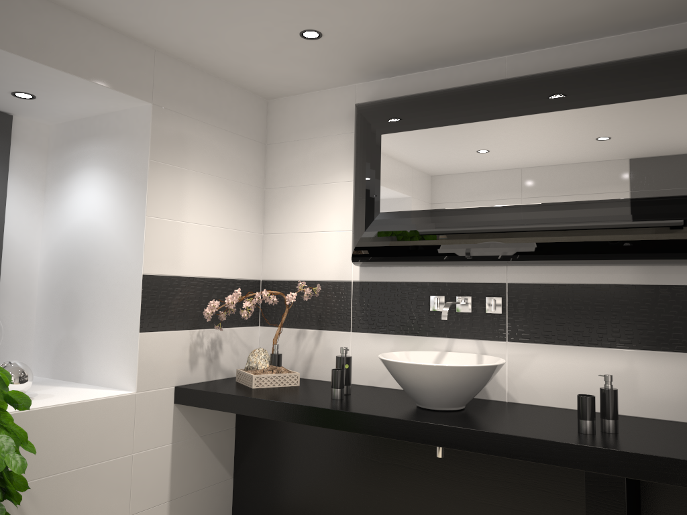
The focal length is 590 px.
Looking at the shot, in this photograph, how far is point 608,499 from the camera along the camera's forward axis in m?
1.95

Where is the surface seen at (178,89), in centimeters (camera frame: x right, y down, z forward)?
(-86, -77, 309)

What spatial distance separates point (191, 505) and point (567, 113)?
265 cm

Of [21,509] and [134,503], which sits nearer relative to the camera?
[21,509]

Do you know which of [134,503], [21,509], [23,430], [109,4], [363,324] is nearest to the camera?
[23,430]

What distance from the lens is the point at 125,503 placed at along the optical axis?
2737 millimetres

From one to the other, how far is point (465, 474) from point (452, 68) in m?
1.99

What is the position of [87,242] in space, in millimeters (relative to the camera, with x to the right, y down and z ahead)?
(-1333, 23, 3096)

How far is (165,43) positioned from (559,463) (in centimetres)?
251

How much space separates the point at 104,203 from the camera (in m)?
3.05

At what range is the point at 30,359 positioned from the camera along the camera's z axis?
3.24 meters

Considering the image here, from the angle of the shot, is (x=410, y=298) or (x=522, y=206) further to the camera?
(x=410, y=298)

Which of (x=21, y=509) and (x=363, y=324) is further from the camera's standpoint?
(x=363, y=324)

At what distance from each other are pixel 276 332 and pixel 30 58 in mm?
1740

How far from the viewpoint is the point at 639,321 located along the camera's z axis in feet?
8.32

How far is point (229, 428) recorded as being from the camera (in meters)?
3.34

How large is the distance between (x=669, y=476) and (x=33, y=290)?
10.2 ft

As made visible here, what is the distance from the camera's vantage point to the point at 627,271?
258cm

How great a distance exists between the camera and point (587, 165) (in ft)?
8.05

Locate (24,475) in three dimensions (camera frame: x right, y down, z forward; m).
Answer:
(-1.25, 0.93, 2.34)

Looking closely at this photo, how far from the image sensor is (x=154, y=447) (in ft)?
9.47

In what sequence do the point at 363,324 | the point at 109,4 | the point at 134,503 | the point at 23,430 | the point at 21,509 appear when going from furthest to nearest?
the point at 363,324 → the point at 134,503 → the point at 109,4 → the point at 21,509 → the point at 23,430

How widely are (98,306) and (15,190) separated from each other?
2.69ft
